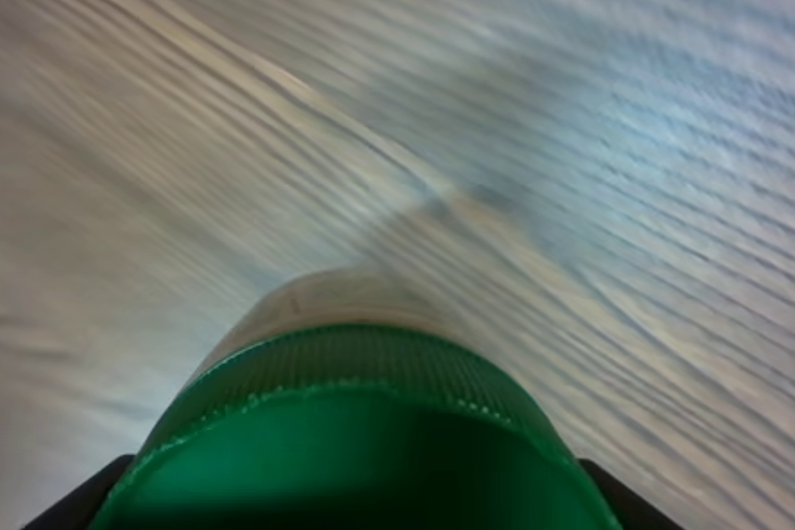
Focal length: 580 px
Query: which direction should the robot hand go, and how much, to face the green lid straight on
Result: 0.1 cm left, then 2.4 cm up.
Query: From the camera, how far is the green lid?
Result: 6.6 cm.
